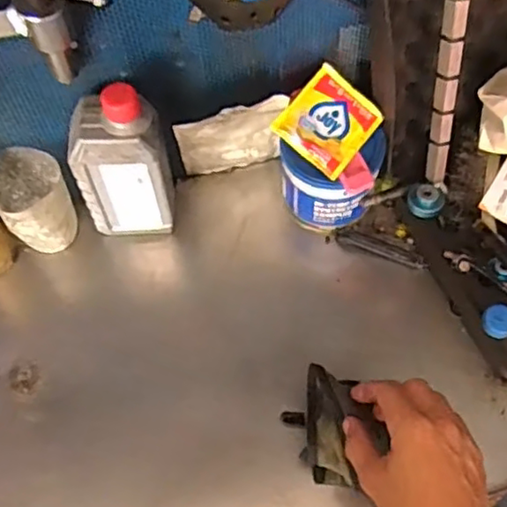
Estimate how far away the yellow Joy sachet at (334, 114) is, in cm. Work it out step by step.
Edge pixels: (356, 89), (300, 155)
Physical size ≈ 8.5 cm
Size in the image = √((356 − 300)² + (155 − 89)²) = 87 px
Focal length ≈ 630 px
Depth = focal length × physical size / size in the image = 630 × 8.5 / 87 = 61.6 cm
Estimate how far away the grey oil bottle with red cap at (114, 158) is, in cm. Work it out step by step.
Edge pixels: (108, 84), (141, 235)
Physical size ≈ 15.0 cm
Size in the image = √((141 − 108)² + (235 − 84)²) = 155 px
Depth = focal length × physical size / size in the image = 630 × 15.0 / 155 = 61.0 cm
